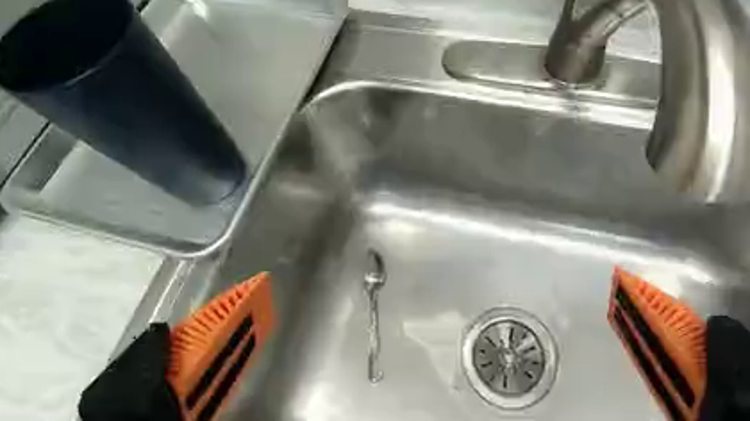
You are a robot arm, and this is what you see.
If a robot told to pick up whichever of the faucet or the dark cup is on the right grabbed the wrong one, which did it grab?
The dark cup
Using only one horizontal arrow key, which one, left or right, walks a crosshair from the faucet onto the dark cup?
Left
